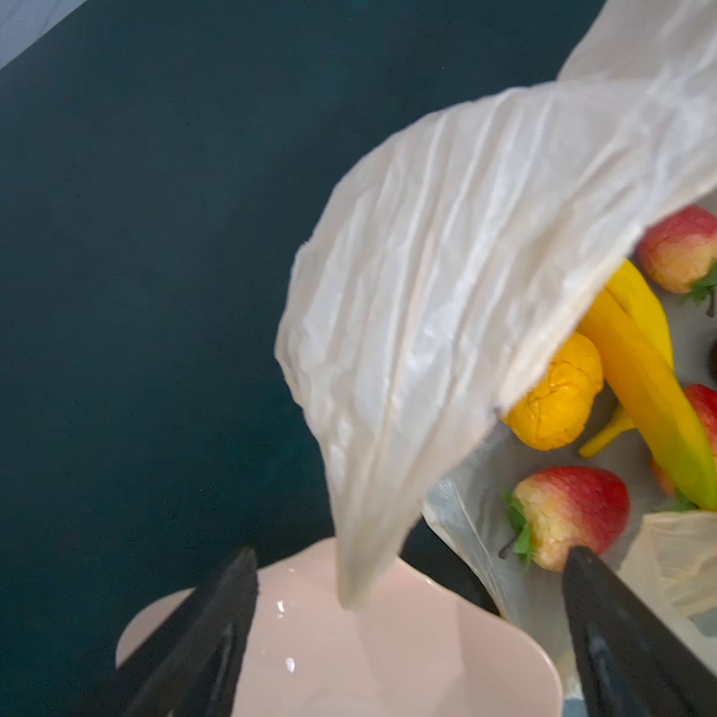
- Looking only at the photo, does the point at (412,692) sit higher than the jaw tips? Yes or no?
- No.
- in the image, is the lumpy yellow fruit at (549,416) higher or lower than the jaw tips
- Higher.
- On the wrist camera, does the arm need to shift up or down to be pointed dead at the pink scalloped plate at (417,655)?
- Down.
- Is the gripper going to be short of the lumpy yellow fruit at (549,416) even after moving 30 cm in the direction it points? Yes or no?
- No.
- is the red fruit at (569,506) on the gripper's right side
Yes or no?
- Yes.
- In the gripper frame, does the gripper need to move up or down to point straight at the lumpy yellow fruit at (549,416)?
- Down.
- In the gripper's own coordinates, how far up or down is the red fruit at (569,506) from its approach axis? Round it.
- 8 cm down.
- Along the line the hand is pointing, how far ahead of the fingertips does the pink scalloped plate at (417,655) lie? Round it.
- Approx. 6 cm.
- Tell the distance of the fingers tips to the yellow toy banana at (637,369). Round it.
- Approx. 17 cm.
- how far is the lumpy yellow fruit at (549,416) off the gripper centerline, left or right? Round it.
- 8 cm right.
